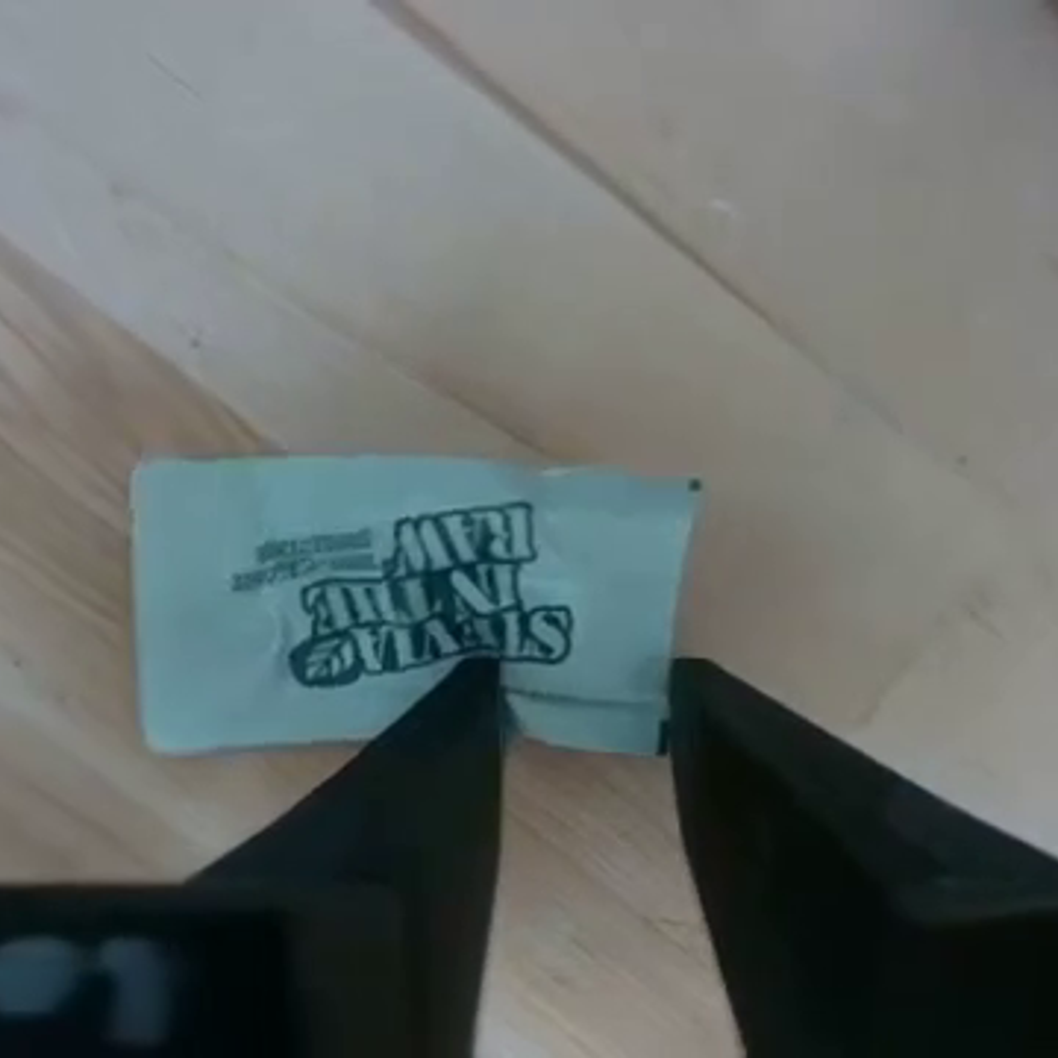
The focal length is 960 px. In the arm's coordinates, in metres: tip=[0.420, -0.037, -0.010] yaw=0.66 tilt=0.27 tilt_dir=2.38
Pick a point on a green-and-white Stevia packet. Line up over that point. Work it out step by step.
Green-and-white Stevia packet: pixel (354, 571)
Going straight down, the gripper lands at: (594, 703)
Error right in the picture ≈ -0.024 m
Error up in the picture ≈ 0.016 m
Picture right, in the arm's axes = (cos(yaw), sin(yaw)) = (cos(0.66), sin(0.66)) = (0.790, 0.613)
Picture up, in the arm's axes = (-sin(yaw), cos(yaw)) = (-0.613, 0.790)
Move = error right × picture right + error up × picture up = -0.024 × (0.790, 0.613) + 0.016 × (-0.613, 0.790) = (-0.029, -0.002) m
Target = tip + move = (0.420, -0.037) + (-0.029, -0.002) = (0.391, -0.039) m
Length of the move = √((-0.029)² + (-0.002)²) = 0.029 m
Lined up before the move (within 0.02 m)? 0.029 ≥ 0.02, so no
